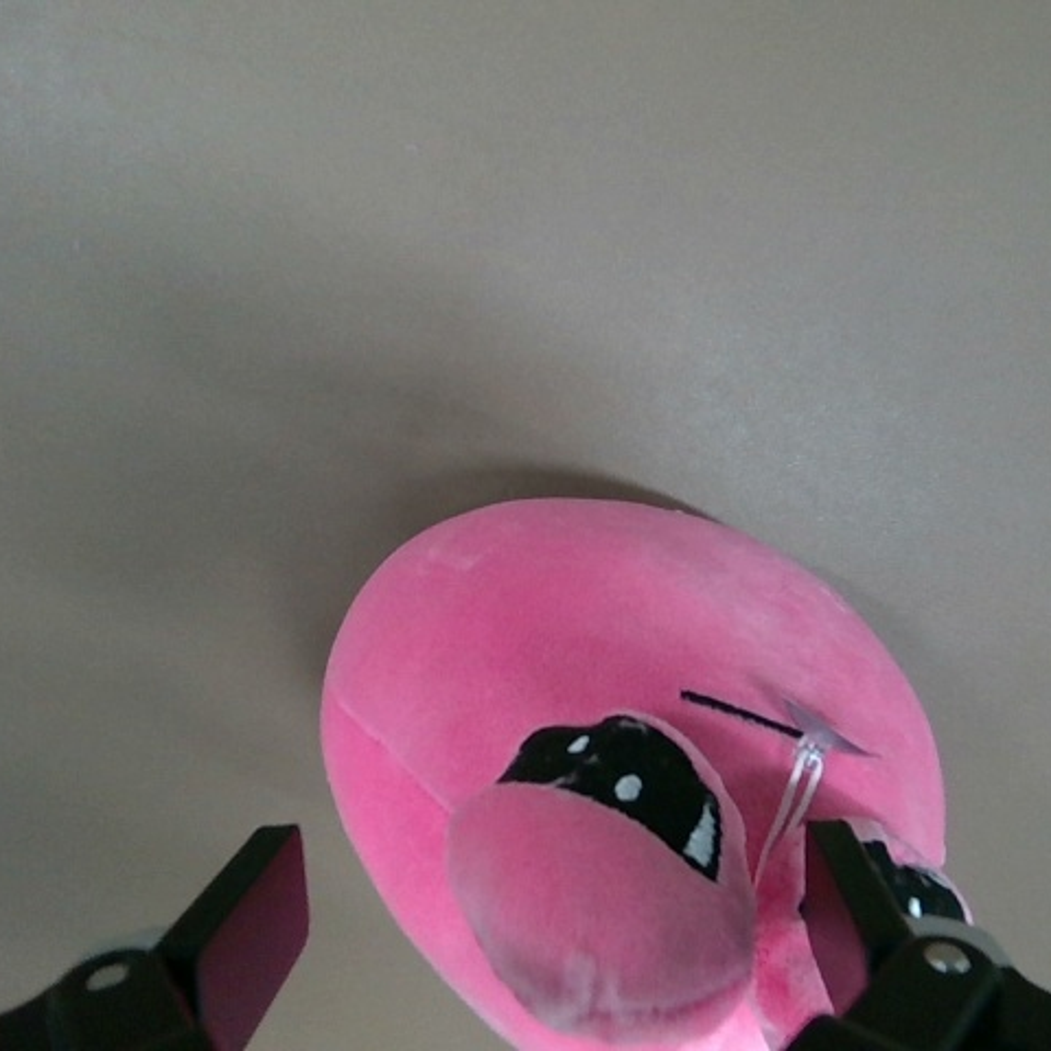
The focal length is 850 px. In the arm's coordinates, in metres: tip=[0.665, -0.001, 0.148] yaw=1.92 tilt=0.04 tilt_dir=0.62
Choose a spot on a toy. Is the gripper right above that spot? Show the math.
Toy: at (598, 701)
Spot straight below the gripper: (555, 837)
Gap right in the image ~ 0.009 m
Gap up in the image ~ 0.018 m
Image right, in the arm's axes = (cos(yaw), sin(yaw)) = (cos(1.92), sin(1.92)) = (-0.342, 0.940)
Image up, in the arm's axes = (-sin(yaw), cos(yaw)) = (-0.940, -0.342)
Move = gap right * image right + gap up * image up = 0.009 * (-0.342, 0.940) + 0.018 * (-0.940, -0.342) = (-0.020, 0.002) m
Target = tip + move = (0.665, -0.001) + (-0.020, 0.002) = (0.645, 0.001) m
Length of the move = sqrt((-0.020)**2 + 0.002**2) = 0.02010 m
Lined up (within 0.02 m)? 0.02010 >= 0.02, so no
